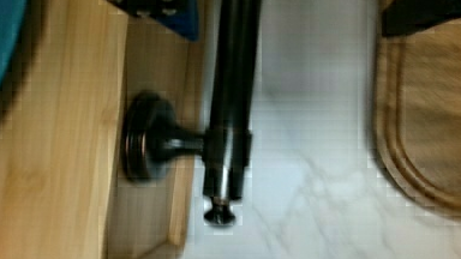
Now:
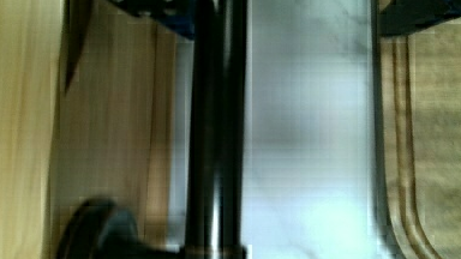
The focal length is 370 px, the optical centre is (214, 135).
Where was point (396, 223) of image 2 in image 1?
[379, 134]
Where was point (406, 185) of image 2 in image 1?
[392, 104]
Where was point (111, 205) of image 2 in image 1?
[157, 99]
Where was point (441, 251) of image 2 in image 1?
[416, 163]
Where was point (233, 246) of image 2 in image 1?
[243, 130]
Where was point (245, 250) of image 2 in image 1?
[252, 134]
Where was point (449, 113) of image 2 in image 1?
[438, 49]
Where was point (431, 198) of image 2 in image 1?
[412, 118]
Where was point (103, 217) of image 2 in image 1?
[154, 104]
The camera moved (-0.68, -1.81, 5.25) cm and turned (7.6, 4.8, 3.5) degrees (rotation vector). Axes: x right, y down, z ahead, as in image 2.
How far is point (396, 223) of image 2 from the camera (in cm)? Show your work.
In image 1: (379, 134)
Lens distortion: small
Corrected for the turn = (379, 134) rotated by (-7.6, -4.8, -3.5) degrees = (345, 174)
Disparity in x = 345 − 396 = -51 px
Pixels from centre = 345 − 214 = 131 px
Depth = (focal length × move right − pixels from centre × move ahead) / disparity = (370 × (-0.68) − 131 × 5.25) / (-51) = (-251.6 − 687.75) / (-51) = -939.35 / (-51) = 18.4 cm
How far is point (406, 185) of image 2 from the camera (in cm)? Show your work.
In image 1: (392, 104)
Lens distortion: small
Corrected for the turn = (392, 104) rotated by (-7.6, -4.8, -3.5) degrees = (354, 144)
Disparity in x = 354 − 406 = -52 px
Pixels from centre = 354 − 214 = 140 px
Depth = (focal length × move right − pixels from centre × move ahead) / disparity = (370 × (-0.68) − 140 × 5.25) / (-52) = (-251.6 − 735) / (-52) = -986.6 / (-52) = 19.0 cm
